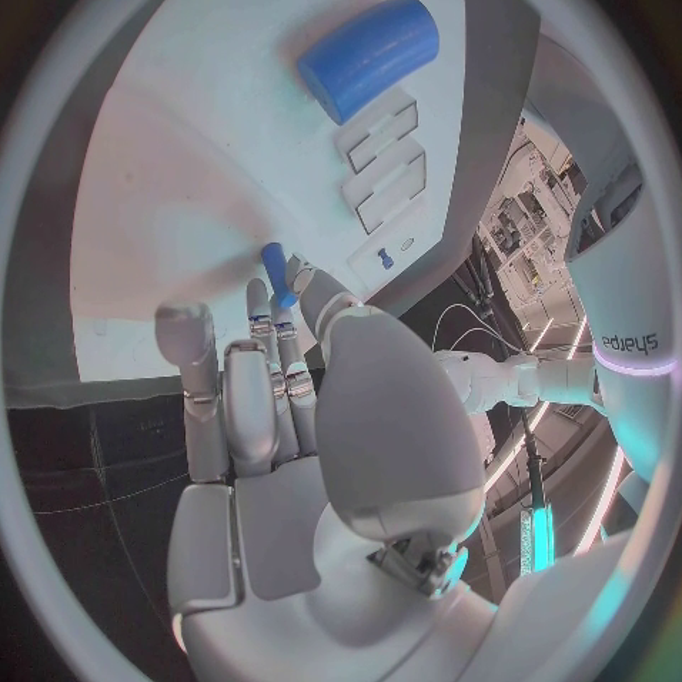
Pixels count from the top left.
Prompt: Estimate the real-world distance between the pin at [277, 274] and the surface at [374, 270].
Response: 18.0 cm

Prompt: depth from camera for the surface at [394, 258]
Response: 27.1 cm

Prompt: Tell me the distance from the viewpoint to the pin at [277, 274].
Response: 12.2 cm

Prompt: Which one is less deep in the scene, the surface at [374, 270] or the surface at [337, 164]?
Response: The surface at [337, 164]

Prompt: Compute the depth of the surface at [240, 248] in camera coordinates.
Response: 12.4 cm

